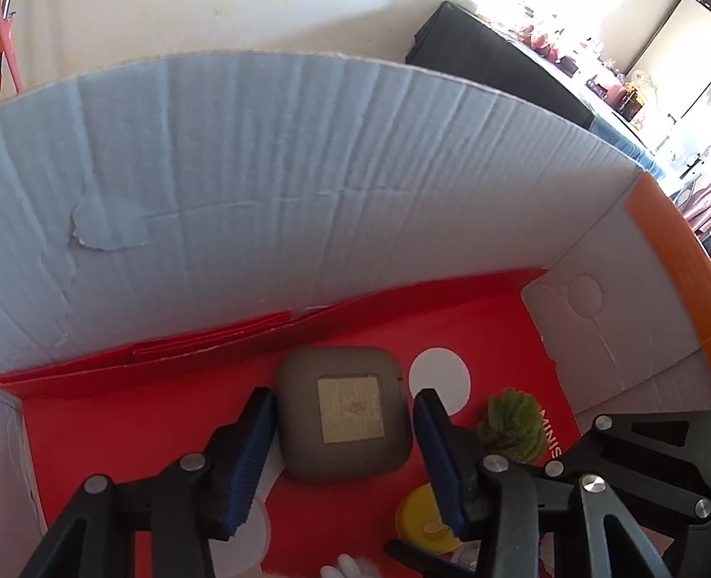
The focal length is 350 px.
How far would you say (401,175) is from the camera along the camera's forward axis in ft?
0.285

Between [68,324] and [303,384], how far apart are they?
75 mm

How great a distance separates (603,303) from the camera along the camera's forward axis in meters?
0.144

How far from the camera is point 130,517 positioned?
0.052 m

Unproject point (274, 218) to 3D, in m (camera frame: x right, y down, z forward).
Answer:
(-0.020, -0.017, 0.083)

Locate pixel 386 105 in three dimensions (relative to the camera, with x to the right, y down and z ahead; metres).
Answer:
(0.007, -0.040, 0.068)

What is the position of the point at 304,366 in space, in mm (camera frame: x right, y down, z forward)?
(-16, 24, 105)

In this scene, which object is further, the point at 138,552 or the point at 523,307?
the point at 523,307

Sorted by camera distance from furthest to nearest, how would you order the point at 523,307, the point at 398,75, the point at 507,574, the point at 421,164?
1. the point at 523,307
2. the point at 421,164
3. the point at 398,75
4. the point at 507,574

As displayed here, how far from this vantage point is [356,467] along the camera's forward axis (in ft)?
0.308

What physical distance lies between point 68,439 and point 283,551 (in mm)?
90

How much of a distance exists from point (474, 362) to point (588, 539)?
0.115 metres

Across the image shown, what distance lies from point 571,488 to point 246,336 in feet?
0.351

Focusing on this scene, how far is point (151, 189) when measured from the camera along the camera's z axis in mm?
61

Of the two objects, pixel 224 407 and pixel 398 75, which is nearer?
pixel 398 75

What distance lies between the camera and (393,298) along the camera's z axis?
13.8 cm

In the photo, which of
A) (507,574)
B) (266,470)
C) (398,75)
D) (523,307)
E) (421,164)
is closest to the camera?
(507,574)

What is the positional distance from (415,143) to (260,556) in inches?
5.32

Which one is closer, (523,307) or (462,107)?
(462,107)

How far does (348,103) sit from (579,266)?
153mm

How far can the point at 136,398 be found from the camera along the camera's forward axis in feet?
0.342

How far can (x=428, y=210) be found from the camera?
0.336 feet

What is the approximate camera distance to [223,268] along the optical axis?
0.089 m
